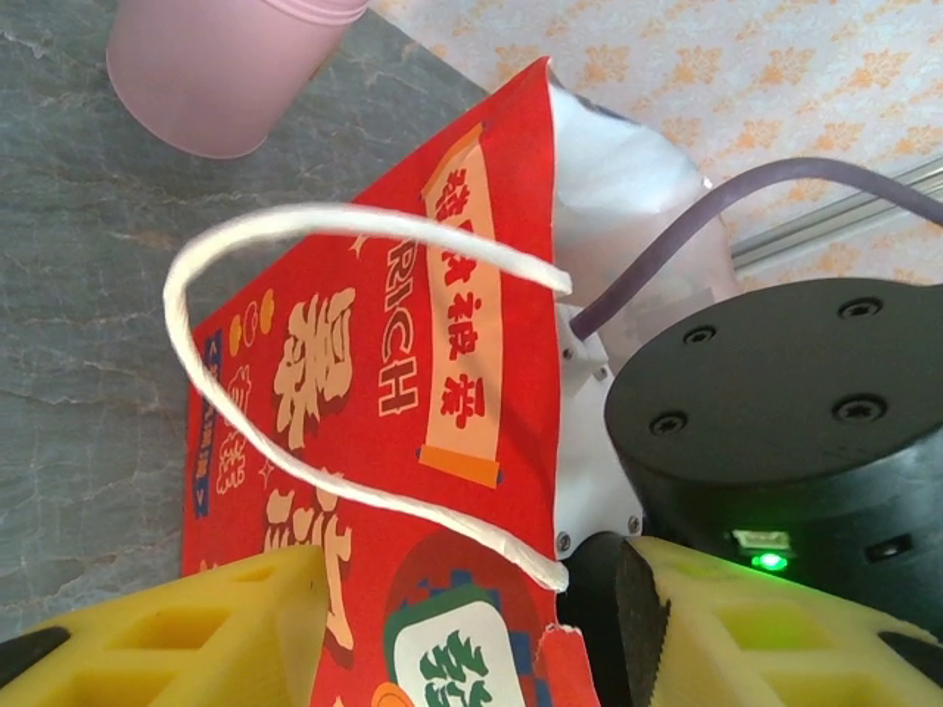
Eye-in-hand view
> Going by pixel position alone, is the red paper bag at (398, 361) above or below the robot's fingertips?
above
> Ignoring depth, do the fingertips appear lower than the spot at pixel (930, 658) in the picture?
no
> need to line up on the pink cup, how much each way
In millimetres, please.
left 148 mm; up 74 mm
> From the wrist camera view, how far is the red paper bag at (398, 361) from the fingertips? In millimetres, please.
about 85 mm
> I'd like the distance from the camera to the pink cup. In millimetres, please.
about 319 mm
